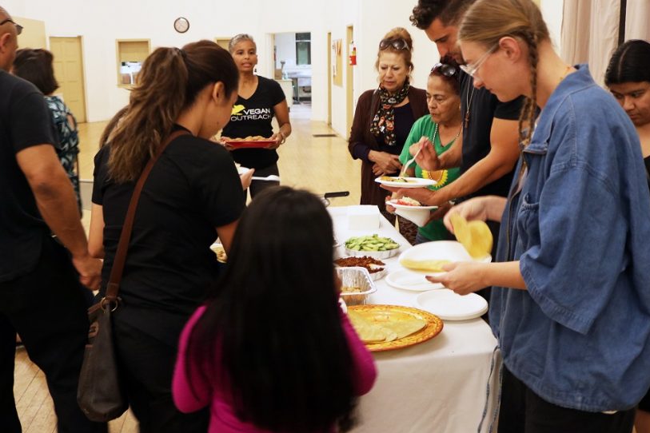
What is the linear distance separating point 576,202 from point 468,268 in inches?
12.1

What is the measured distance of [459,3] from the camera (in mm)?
2303

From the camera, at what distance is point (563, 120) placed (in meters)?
1.22

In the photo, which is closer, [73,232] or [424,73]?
[73,232]

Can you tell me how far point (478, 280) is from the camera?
1.39 m

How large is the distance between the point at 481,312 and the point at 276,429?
0.97 meters

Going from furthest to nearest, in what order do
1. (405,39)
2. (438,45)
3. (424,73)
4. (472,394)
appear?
(424,73), (405,39), (438,45), (472,394)

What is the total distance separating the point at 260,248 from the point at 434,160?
71.2 inches

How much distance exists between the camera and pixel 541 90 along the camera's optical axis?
52.3 inches

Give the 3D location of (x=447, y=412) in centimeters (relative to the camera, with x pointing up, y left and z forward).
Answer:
(-54, -34, 176)

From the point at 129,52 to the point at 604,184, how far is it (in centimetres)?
1662

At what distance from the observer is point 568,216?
1.18 m

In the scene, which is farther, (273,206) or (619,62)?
(619,62)

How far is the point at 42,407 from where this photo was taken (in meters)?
2.96

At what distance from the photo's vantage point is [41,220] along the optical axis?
207 centimetres

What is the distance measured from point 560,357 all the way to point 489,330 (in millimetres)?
565

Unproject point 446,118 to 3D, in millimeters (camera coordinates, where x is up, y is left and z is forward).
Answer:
(442, -548, 2852)

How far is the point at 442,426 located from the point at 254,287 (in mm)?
928

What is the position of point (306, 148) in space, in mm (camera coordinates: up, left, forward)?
(1244, 333, 11545)

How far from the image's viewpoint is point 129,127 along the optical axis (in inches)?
62.3

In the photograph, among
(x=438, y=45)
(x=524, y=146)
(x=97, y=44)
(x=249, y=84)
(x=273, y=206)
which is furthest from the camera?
(x=97, y=44)

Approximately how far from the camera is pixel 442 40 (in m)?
2.41

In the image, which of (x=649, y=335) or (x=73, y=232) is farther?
(x=73, y=232)
